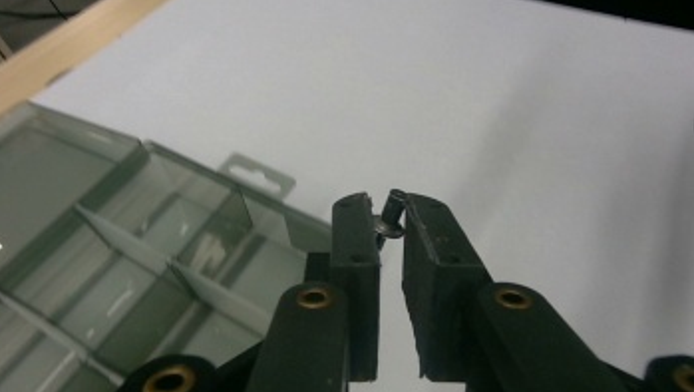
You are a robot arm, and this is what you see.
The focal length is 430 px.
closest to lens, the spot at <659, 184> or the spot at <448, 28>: the spot at <659, 184>
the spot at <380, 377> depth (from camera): 19.8 cm
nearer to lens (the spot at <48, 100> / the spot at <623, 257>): the spot at <623, 257>
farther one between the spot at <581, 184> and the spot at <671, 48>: the spot at <671, 48>
